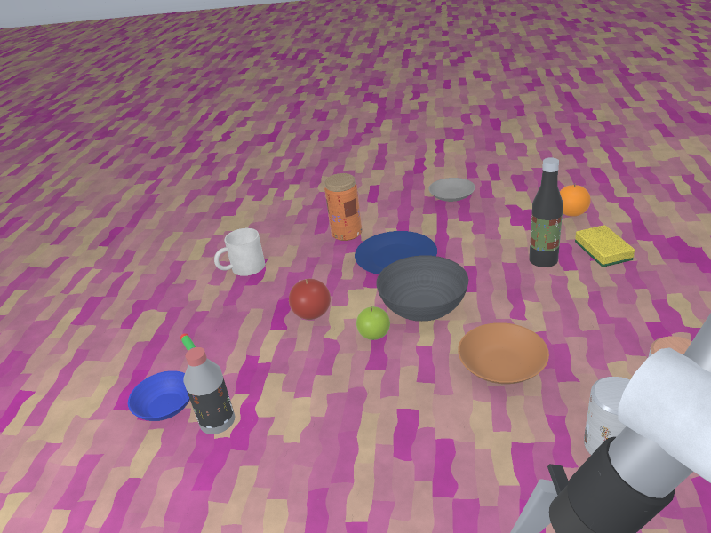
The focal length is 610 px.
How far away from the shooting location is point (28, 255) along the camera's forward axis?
1.585 metres

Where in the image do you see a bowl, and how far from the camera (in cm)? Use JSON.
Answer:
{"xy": [422, 287], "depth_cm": 127.0}

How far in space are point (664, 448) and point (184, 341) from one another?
3.047 feet

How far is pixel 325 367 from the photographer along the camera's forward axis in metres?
1.116

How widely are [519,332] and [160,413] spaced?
646 millimetres

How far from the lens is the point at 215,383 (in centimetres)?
96.4

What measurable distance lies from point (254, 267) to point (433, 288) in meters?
0.412

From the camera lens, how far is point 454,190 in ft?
5.330

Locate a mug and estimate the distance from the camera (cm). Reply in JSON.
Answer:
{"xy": [243, 254], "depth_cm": 136.6}

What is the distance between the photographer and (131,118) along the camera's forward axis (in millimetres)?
2426

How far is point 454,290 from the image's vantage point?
1.228 m

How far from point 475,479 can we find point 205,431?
1.440 ft

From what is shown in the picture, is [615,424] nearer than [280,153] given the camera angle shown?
Yes

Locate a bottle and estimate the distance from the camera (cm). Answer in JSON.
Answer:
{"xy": [208, 393], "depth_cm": 96.3}

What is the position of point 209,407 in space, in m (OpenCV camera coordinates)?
(-0.233, 0.224, 0.977)

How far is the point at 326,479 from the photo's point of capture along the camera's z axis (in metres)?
0.914

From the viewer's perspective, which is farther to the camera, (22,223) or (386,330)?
(22,223)

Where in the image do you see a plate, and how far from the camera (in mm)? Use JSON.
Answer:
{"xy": [392, 249], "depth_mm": 1417}

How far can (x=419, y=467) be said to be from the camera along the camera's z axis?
2.998 ft

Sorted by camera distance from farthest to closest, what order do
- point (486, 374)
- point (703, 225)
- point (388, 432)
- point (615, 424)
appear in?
point (703, 225), point (486, 374), point (388, 432), point (615, 424)

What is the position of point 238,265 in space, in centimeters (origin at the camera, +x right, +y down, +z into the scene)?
(-26.3, -0.3, 138.3)
